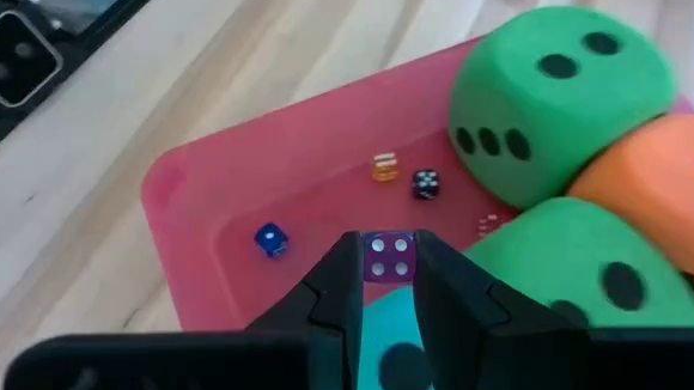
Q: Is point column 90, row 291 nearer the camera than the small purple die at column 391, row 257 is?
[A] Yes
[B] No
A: [B]
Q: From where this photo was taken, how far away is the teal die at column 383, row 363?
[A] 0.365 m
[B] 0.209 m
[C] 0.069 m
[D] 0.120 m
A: [D]
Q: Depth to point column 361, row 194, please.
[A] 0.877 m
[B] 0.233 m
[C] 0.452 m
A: [B]
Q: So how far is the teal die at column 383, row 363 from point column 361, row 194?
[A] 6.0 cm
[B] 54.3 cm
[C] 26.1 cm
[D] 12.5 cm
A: [D]
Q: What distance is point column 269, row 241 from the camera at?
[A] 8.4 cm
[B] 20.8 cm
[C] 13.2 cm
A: [B]
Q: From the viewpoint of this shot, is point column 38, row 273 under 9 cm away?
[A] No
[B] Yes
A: [A]
